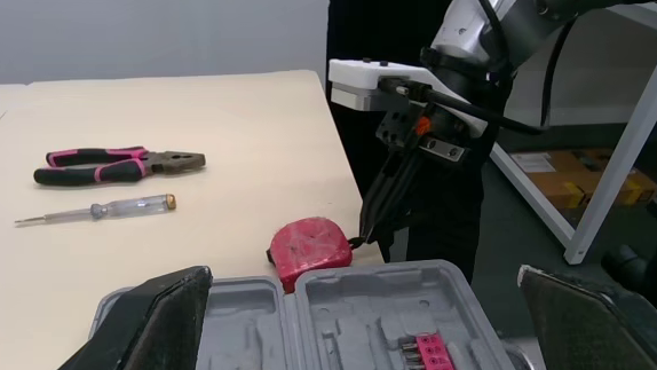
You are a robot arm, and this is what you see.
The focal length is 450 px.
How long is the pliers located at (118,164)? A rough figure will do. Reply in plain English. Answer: I make the pliers located at (118,164) about 15cm.
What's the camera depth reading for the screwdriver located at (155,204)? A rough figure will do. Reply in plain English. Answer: Somewhere near 39cm.
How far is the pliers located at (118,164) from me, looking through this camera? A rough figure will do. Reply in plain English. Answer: Its depth is about 42cm.
